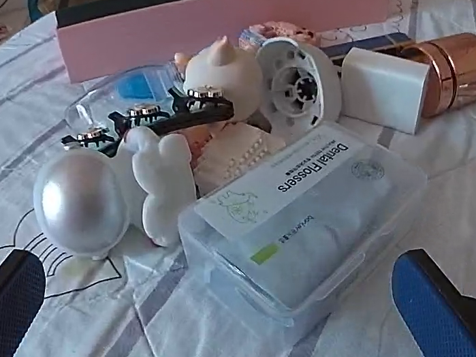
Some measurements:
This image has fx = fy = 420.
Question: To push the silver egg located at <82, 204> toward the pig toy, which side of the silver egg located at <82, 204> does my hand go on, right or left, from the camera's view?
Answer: left

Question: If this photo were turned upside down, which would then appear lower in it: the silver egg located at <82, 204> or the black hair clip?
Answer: the black hair clip

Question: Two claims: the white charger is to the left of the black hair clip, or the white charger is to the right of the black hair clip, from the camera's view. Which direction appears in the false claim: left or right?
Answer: left

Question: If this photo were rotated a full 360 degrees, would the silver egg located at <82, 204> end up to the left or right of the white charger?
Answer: left

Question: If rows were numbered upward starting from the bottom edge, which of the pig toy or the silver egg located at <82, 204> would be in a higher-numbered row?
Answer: the pig toy

